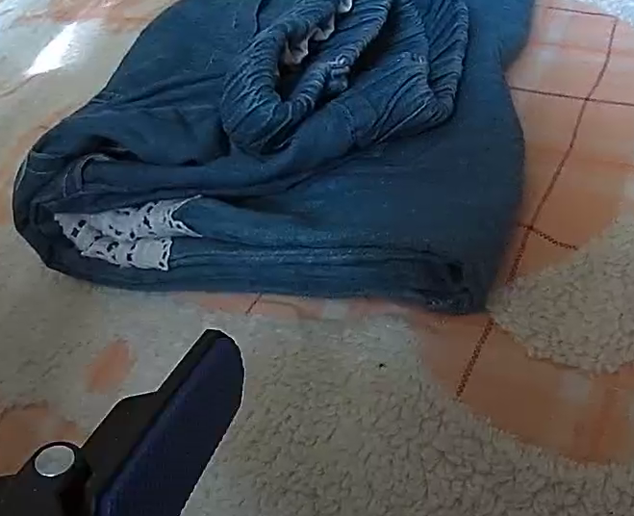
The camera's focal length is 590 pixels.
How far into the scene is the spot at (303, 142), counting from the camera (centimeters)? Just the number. 19.1
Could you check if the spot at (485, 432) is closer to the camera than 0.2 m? yes
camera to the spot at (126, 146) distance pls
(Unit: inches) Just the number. 7.5
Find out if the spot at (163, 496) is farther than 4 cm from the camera yes
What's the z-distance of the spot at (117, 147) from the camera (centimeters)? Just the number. 19.3
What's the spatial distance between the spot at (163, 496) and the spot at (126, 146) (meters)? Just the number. 0.133
